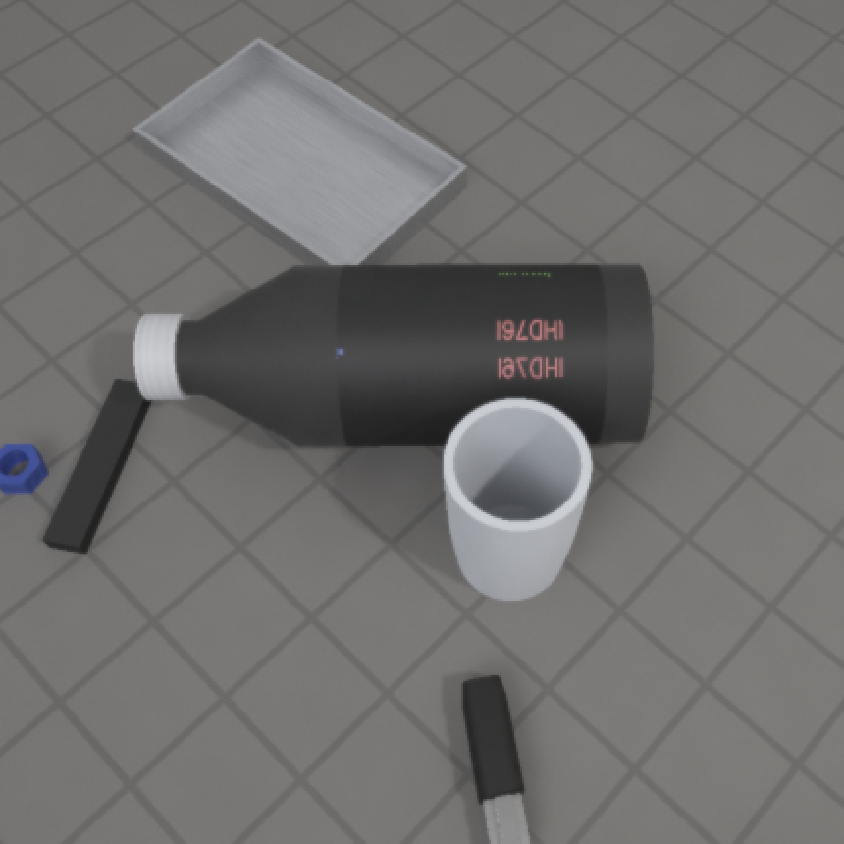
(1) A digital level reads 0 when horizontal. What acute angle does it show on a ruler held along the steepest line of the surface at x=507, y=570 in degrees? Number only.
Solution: 87
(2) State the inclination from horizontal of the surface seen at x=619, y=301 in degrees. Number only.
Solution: 0
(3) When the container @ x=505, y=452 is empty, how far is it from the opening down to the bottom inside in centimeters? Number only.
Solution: 6.3
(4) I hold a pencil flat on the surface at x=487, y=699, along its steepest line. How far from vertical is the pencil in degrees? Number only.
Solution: 87
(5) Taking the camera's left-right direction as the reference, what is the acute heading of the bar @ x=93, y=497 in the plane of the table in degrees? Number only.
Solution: 77
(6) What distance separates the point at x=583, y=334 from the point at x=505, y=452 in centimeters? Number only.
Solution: 4.6
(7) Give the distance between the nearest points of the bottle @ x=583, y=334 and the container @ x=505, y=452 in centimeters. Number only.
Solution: 0.8
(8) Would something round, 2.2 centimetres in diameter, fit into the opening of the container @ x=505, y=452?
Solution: yes
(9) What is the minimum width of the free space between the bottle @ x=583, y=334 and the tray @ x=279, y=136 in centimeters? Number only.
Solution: 2.3
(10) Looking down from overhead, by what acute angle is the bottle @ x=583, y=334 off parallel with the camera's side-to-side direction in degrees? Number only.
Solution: 1
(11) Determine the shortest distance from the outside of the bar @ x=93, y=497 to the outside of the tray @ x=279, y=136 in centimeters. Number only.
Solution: 8.1
